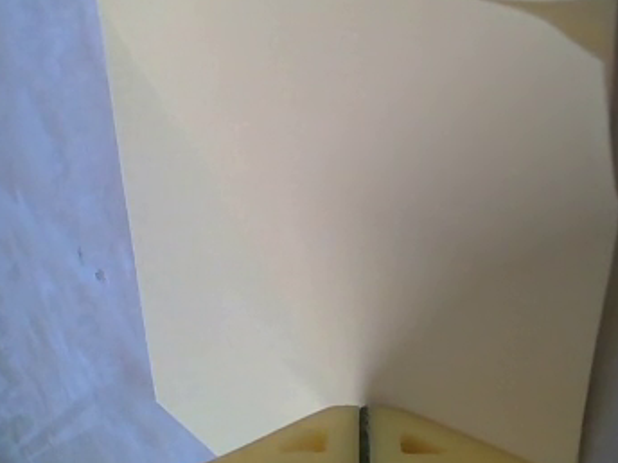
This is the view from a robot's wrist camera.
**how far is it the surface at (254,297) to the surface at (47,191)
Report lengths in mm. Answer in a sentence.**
The vector from the surface at (254,297) to the surface at (47,191) has a length of 84mm.

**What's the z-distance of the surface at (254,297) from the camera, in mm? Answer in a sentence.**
The surface at (254,297) is at a depth of 109mm.

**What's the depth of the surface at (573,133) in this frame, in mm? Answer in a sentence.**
The distance between the lens and the surface at (573,133) is 59mm.

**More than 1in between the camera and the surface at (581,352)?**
yes

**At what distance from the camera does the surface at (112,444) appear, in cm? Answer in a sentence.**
The surface at (112,444) has a depth from the camera of 19.2cm.

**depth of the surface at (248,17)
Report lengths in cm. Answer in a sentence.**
In this image, the depth of the surface at (248,17) is roughly 8.8cm.

